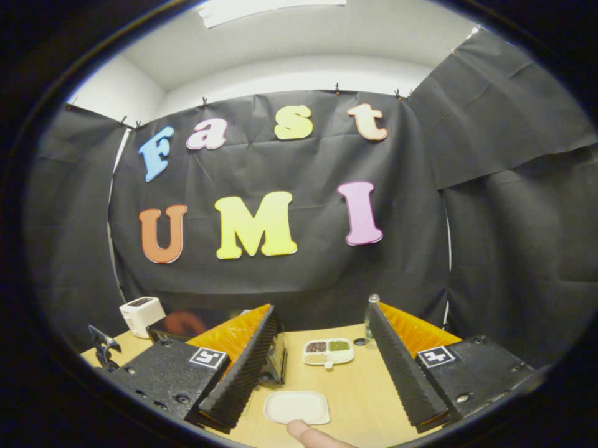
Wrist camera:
deeper object, pixel (306, 154) vs pixel (364, 359) ... Pixel (306, 154)
depth reading for pixel (486, 175) ... 19.9 in
camera-to-pixel (329, 212) distance ... 34.8 in
pixel (311, 114) range from camera ... 38.8 in
pixel (364, 359)–pixel (374, 222) distance ... 25.5 in
pixel (299, 135) z distance from camera ... 38.1 in
pixel (374, 222) range from camera ... 33.7 in
pixel (486, 175) / pixel (329, 212) distance ... 28.7 in
